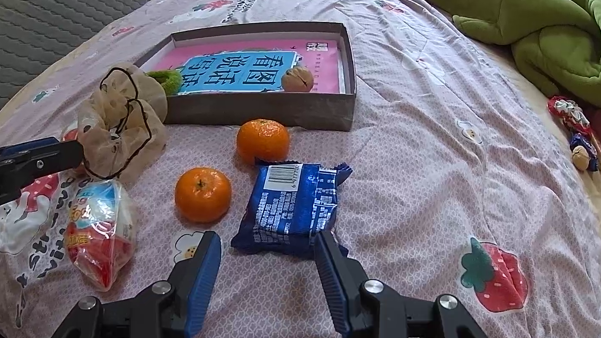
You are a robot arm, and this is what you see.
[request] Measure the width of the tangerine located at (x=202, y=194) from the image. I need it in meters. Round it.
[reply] ~0.04 m
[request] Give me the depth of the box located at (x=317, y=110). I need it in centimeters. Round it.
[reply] ~22 cm
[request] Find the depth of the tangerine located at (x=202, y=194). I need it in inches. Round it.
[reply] ~6 in
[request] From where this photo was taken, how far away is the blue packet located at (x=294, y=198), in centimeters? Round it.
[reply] ~15 cm
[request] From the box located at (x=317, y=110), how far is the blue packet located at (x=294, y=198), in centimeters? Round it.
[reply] ~10 cm
